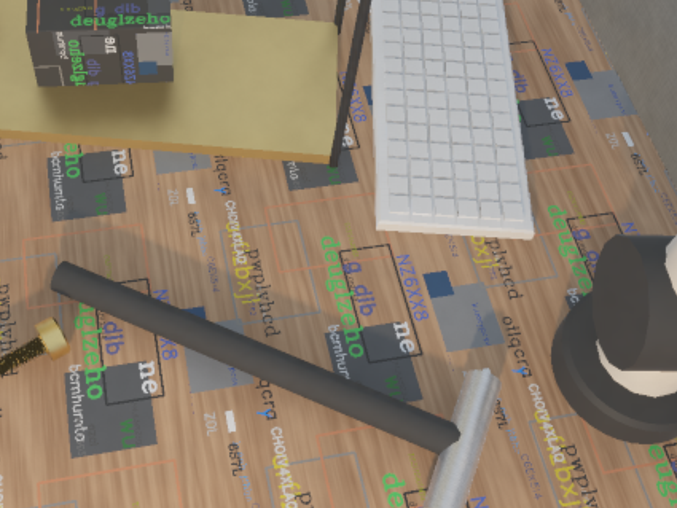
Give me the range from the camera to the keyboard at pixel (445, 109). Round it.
84 cm
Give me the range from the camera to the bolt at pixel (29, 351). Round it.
68 cm
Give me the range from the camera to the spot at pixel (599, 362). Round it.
71 cm
